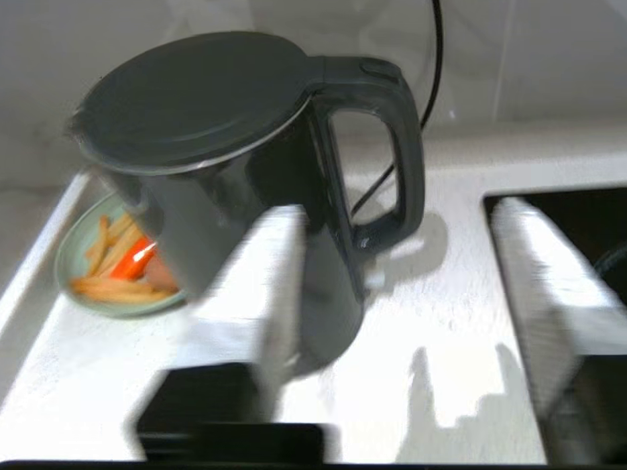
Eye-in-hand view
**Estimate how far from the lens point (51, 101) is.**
0.496 m.

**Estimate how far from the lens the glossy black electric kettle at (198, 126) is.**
0.217 m.

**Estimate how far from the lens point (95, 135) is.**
0.227 m.

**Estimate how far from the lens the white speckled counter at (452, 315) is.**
0.389 m.

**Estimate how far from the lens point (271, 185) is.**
0.230 m.

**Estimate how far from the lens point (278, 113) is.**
0.216 m.

